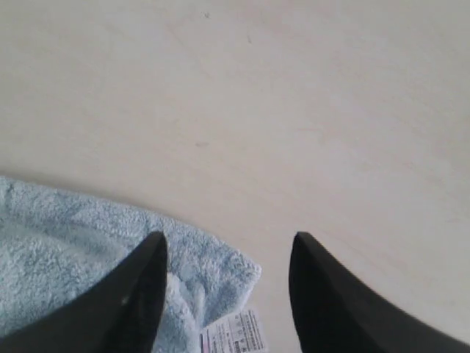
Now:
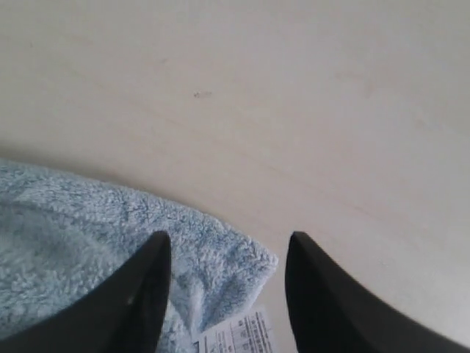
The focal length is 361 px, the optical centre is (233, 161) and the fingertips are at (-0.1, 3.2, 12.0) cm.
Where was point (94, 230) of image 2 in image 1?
[124, 243]
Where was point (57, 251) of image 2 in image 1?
[101, 252]
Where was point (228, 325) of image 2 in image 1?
[226, 319]
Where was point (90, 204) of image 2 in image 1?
[123, 222]
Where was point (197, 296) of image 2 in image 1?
[199, 297]
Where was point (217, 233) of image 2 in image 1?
[213, 245]
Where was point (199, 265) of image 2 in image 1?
[201, 272]
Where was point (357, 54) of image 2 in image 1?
[316, 112]
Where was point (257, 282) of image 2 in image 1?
[246, 287]
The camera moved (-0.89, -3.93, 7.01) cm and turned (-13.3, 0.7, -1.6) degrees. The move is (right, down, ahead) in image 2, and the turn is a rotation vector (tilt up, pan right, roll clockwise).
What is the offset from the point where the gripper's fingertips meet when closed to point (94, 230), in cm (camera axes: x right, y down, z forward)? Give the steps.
In image 1: (124, 243)
Lens distortion: small
Without the rotation = (124, 243) rotated by (13.3, -0.7, 1.6) degrees = (121, 155)
Shift in y = 155 - 230 = -75 px
Pixels from centre = 155 - 161 = -6 px
Depth = (focal length × move down - pixels from centre × move ahead) / shift = (361 × (-3.93) - (-6) × 7.01) / (-75) = (-1418.73 - (-42.06)) / (-75) = -1376.67 / (-75) = 18.4 cm
Right of the camera = (x - centre x) × depth / focal length = (94 - 233) × 18.4 / 361 = -7.1 cm
Down from the camera = (y - centre y) × depth / focal length = (230 - 161) × 18.4 / 361 = 3.5 cm
From the fingertips = (right, down, depth) - fingertips = (-7.1, 3.5, 18.4) - (-0.1, 3.2, 12.0) = (-7.0, 0.3, 6.4) cm
Would closing now pinch that exact spot? no
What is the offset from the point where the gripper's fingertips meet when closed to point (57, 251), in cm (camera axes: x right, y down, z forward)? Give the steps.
In image 1: (101, 252)
Lens distortion: small
Without the rotation = (101, 252) rotated by (13.3, -0.7, 1.6) degrees = (99, 163)
Shift in y = 163 - 251 = -88 px
Pixels from centre = 163 - 161 = 2 px
Depth = (focal length × move down - pixels from centre × move ahead) / shift = (361 × (-3.93) - 2 × 7.01) / (-88) = (-1418.73 - 14.02) / (-88) = -1432.75 / (-88) = 16.3 cm
Right of the camera = (x - centre x) × depth / focal length = (57 - 233) × 16.3 / 361 = -7.9 cm
Down from the camera = (y - centre y) × depth / focal length = (251 - 161) × 16.3 / 361 = 4.1 cm
From the fingertips = (right, down, depth) - fingertips = (-7.9, 4.1, 16.3) - (-0.1, 3.2, 12.0) = (-7.8, 0.9, 4.3) cm
Would closing now pinch that exact spot? no
